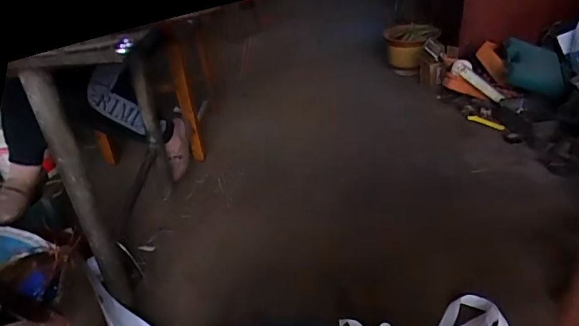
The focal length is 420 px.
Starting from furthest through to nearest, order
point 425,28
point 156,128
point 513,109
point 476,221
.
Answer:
1. point 425,28
2. point 513,109
3. point 156,128
4. point 476,221

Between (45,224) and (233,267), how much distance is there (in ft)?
1.838

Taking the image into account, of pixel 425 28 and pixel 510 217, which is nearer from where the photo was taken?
pixel 510 217

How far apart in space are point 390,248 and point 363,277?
0.418 feet

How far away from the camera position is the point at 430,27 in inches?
67.20

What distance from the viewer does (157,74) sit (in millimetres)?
1457

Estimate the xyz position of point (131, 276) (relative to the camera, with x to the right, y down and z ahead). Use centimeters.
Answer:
(-37.6, 27.0, 101.0)

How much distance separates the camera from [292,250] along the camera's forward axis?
1186 mm

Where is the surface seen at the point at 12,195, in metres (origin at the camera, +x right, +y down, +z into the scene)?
(-0.733, 0.087, 1.121)

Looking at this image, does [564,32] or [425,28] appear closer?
[564,32]

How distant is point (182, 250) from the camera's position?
1215 mm

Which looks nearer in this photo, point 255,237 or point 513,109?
point 255,237

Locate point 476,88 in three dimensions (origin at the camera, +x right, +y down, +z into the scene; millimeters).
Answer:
(685, -273, 1547)

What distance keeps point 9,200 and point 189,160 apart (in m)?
0.544

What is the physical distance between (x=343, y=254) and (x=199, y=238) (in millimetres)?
409

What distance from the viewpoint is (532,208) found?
1.164 meters

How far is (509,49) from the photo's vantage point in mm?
1421

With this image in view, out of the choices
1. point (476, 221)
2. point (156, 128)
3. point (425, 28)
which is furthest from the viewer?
point (425, 28)

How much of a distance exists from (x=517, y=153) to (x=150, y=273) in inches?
47.50

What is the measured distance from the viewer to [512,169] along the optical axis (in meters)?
1.313

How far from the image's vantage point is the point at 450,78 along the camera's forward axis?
1.526 meters

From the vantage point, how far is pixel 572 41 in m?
1.375

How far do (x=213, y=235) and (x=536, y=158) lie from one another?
1027 millimetres
